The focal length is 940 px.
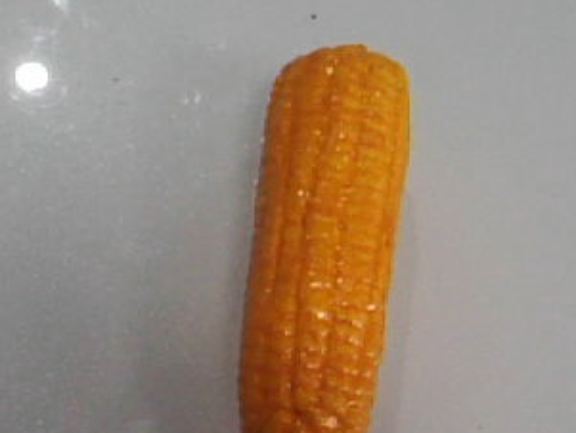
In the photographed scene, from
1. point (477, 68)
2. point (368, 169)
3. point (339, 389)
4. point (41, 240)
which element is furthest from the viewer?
point (477, 68)

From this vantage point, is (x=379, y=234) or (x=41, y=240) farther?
(x=41, y=240)

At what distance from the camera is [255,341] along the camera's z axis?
250 millimetres

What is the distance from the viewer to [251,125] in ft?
1.025

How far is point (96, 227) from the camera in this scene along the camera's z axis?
0.956ft

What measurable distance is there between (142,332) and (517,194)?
13.0 centimetres

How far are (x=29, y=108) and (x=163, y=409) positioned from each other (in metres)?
0.109

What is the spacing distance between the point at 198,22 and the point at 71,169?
0.070 m

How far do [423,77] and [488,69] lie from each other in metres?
0.023

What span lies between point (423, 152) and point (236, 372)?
98 mm

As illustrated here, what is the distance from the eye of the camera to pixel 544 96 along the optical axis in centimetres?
33.0

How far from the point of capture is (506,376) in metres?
0.286

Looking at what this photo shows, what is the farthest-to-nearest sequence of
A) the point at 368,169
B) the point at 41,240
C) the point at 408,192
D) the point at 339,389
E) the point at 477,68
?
the point at 477,68 → the point at 408,192 → the point at 41,240 → the point at 368,169 → the point at 339,389

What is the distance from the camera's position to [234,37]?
326mm

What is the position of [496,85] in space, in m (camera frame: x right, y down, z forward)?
(0.071, -0.045, 0.329)

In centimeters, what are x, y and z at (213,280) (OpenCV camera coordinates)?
(-2.3, 2.0, 28.8)

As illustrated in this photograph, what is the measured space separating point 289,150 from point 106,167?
6.7 cm

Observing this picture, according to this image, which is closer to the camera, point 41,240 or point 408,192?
point 41,240

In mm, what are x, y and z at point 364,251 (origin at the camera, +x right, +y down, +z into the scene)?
(21, 10, 255)

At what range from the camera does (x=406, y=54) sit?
33.1 centimetres

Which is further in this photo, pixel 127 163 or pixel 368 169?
pixel 127 163

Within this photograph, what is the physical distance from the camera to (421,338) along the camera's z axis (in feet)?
0.945

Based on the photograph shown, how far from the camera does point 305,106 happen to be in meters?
0.272
